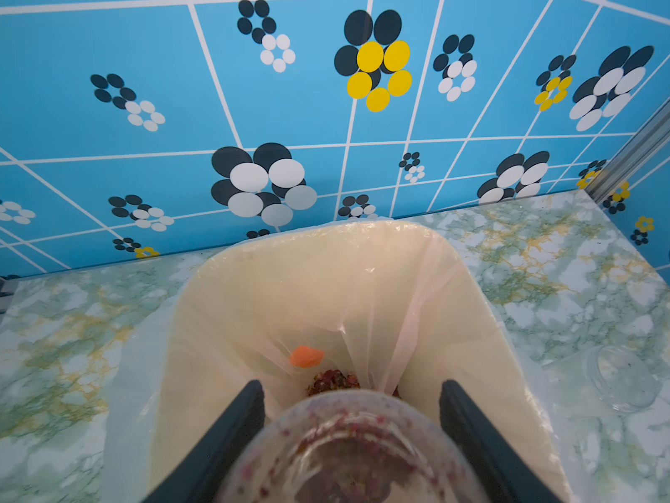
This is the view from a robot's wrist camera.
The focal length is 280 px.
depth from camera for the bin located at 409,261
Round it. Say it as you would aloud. twenty-four centimetres
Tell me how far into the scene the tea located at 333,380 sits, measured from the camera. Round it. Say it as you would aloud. thirty-six centimetres
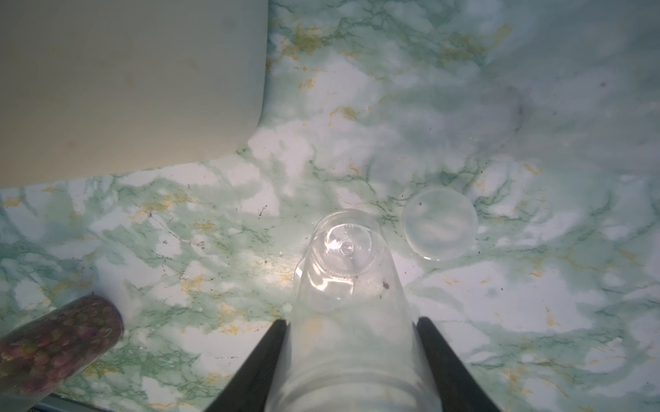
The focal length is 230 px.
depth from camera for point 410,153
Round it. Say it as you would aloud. eighteen centimetres
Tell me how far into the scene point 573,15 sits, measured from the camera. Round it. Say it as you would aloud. fifteen centimetres
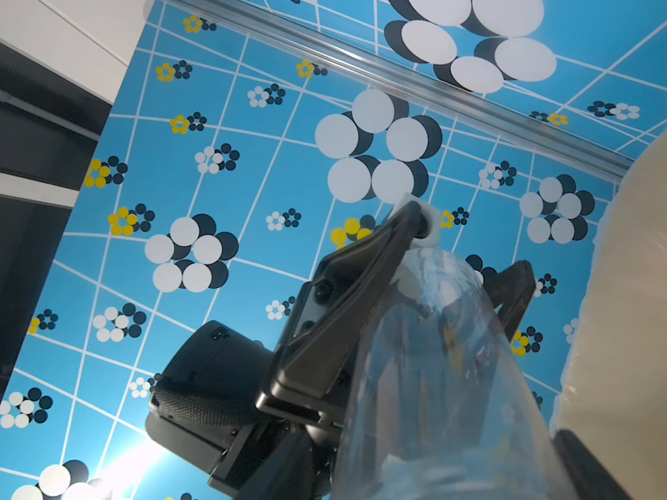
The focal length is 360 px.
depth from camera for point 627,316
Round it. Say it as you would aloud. nineteen centimetres
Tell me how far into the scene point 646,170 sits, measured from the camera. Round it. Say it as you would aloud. eighteen centimetres
